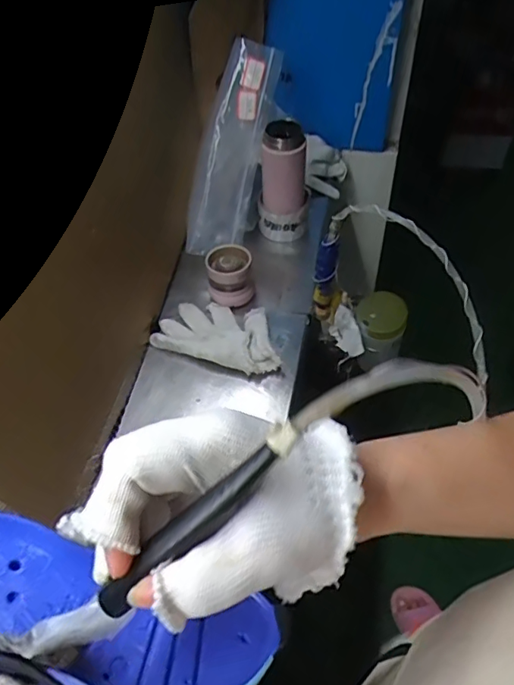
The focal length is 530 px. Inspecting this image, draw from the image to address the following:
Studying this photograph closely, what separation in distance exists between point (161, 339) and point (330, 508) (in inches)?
22.00

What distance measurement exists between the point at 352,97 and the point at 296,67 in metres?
0.11

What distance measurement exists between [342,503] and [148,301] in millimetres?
609

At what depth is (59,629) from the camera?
22.3cm

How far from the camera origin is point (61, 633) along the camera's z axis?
0.22 metres

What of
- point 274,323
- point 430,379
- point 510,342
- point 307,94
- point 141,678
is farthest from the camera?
point 510,342

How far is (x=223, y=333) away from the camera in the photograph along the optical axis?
74.5cm

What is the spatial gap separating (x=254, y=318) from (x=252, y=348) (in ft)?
0.17

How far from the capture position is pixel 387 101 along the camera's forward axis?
2.988 feet

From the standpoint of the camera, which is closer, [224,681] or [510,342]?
[224,681]

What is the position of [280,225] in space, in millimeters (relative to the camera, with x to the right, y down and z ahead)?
(37, -186, 846)

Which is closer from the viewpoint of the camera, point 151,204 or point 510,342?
point 151,204

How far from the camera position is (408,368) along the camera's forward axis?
220 mm

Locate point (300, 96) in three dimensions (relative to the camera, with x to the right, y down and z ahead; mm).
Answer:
(78, -439, 949)

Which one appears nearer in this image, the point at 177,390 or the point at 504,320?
the point at 177,390

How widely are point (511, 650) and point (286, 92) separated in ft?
3.04

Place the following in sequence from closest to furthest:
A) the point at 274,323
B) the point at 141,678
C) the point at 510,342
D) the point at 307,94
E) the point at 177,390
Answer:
1. the point at 141,678
2. the point at 177,390
3. the point at 274,323
4. the point at 307,94
5. the point at 510,342

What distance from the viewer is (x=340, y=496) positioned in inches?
8.64

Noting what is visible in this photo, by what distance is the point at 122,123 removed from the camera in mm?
727

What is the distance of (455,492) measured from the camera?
0.837 ft

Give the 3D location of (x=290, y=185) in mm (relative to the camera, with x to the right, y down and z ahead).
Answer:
(50, -233, 788)

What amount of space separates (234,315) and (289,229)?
19.1 cm

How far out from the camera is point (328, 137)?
997mm
